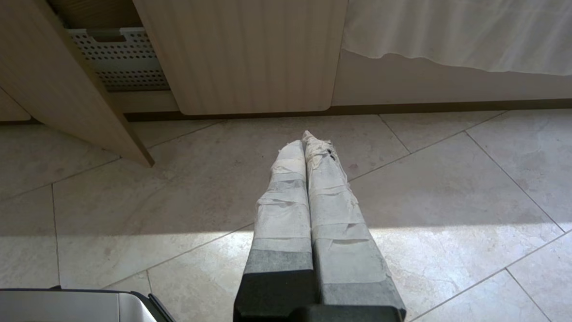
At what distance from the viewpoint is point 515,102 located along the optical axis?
0.91m

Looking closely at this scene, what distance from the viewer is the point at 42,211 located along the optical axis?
77.9cm

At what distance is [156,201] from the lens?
79.4cm

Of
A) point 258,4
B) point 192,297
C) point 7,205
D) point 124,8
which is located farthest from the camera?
point 7,205

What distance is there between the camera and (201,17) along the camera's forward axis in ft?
2.07

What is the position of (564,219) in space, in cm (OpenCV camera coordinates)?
(67.4, 14.1, 75.9)

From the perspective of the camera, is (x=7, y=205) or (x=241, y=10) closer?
(x=241, y=10)

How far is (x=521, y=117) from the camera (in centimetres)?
92.8

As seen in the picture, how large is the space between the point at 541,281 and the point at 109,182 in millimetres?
1058

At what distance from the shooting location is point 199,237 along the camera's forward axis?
74.1 centimetres

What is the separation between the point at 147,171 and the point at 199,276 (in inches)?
12.95

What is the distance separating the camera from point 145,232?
0.75 metres

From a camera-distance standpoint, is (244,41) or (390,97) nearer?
(244,41)

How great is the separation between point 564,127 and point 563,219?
0.31 metres

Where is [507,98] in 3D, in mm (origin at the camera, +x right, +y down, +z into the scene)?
(625, -175, 890)

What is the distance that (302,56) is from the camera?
72.7cm

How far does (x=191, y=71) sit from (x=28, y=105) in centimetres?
45.2
